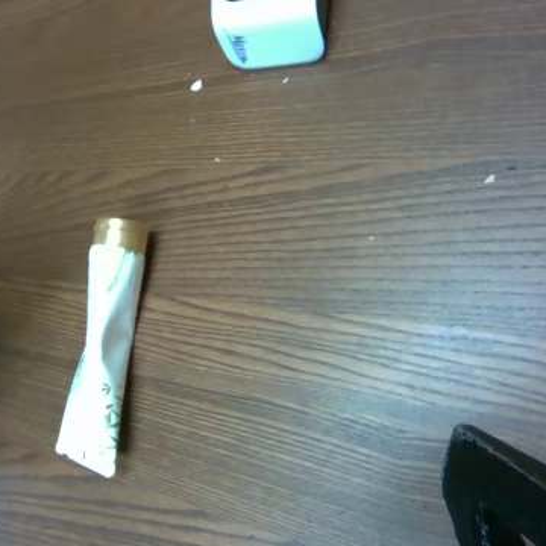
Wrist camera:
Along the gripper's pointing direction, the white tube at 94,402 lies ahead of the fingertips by 10 in.
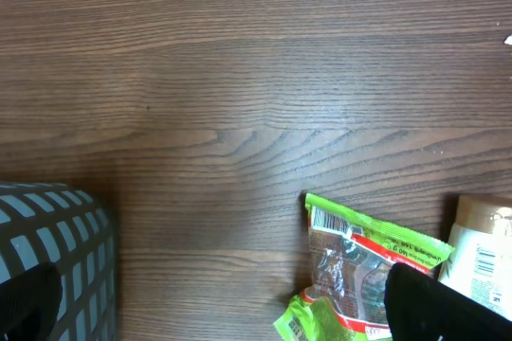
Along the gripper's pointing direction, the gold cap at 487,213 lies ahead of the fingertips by 6 in.
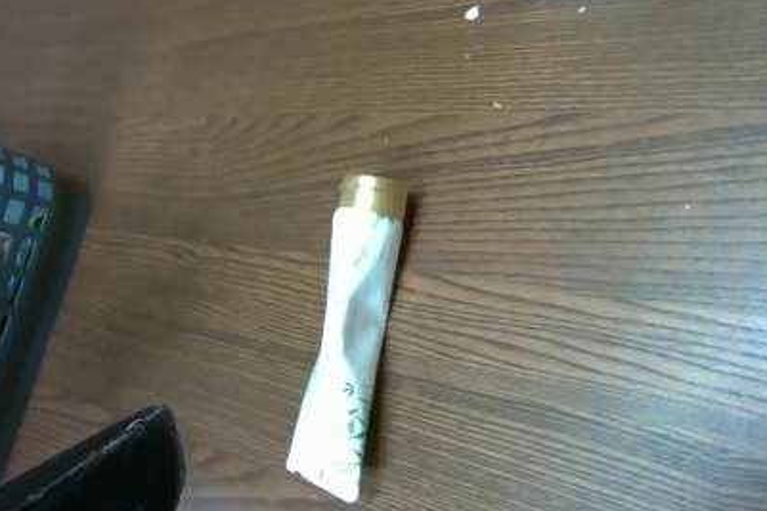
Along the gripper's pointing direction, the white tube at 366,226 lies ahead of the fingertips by 12 in.
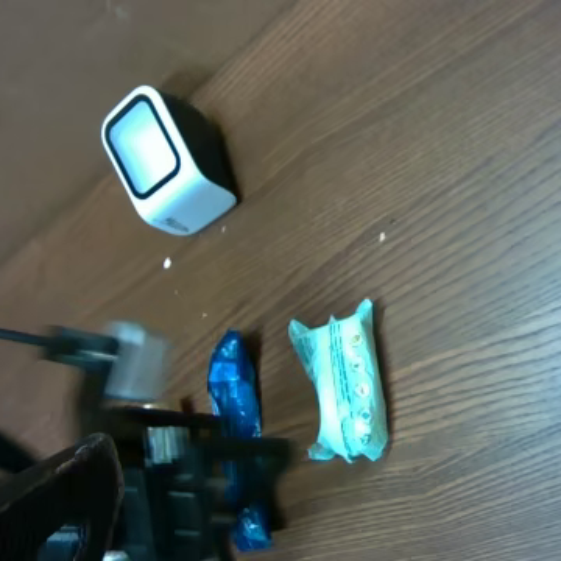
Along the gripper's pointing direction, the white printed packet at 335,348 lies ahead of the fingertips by 10 in.
